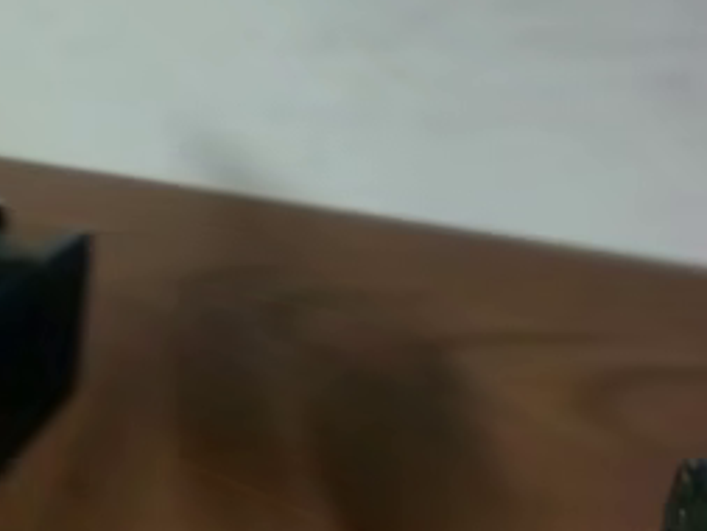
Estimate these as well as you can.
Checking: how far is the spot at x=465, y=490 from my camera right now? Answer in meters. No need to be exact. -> 0.47m
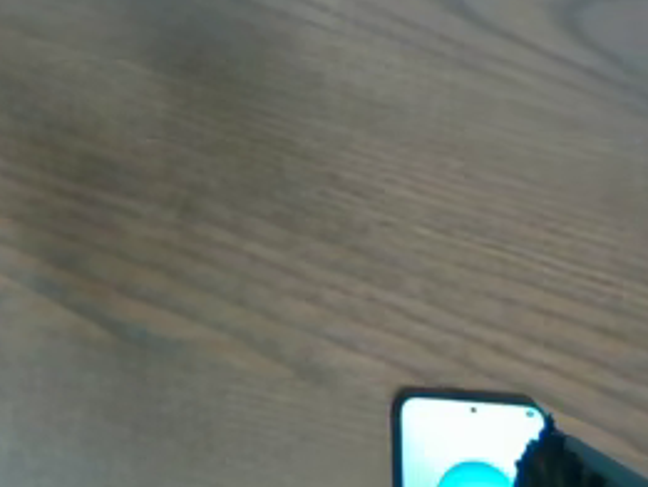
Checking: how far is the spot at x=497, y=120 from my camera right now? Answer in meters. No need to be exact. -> 0.47m
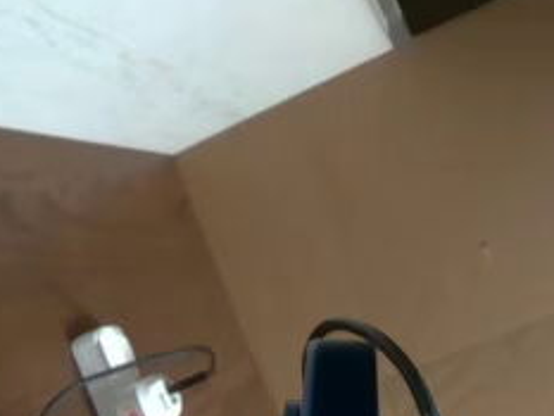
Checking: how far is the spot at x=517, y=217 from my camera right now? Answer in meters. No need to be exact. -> 1.00m
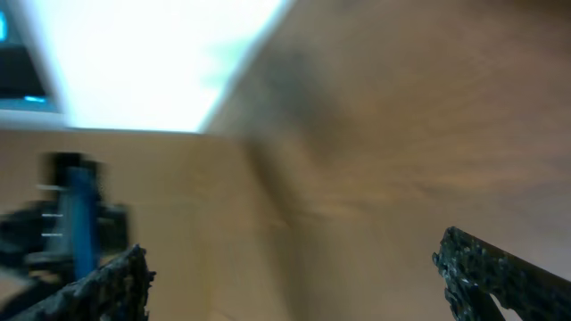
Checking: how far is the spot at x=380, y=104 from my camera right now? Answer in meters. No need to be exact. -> 0.30m
